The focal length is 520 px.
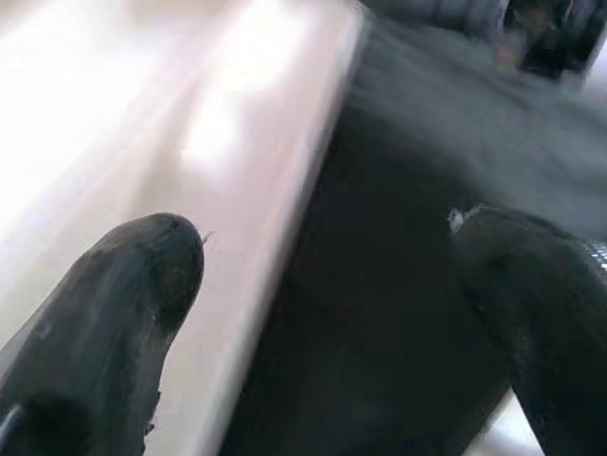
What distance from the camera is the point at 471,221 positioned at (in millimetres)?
94

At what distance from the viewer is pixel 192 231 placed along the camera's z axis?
9.9 centimetres

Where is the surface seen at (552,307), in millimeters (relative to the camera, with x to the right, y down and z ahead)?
(34, 11, 71)

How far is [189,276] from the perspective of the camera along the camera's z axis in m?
0.094

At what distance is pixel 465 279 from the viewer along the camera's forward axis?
0.094 m

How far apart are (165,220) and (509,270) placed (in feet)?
0.192

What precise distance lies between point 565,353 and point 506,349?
0.013 m

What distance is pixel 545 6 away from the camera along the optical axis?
0.174m

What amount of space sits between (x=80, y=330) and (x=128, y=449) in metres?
0.018

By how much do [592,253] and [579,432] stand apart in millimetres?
24

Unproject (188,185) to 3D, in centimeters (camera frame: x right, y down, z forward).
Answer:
(-4.3, -1.6, 19.1)

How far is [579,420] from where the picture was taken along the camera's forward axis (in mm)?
69

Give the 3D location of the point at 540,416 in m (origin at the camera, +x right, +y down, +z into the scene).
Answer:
(0.034, 0.027, 0.075)

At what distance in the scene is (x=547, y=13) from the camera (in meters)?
0.174

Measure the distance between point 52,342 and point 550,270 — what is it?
65 mm

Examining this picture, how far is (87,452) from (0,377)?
0.043 feet

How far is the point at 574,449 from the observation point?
0.229 feet

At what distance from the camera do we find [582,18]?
0.555 feet
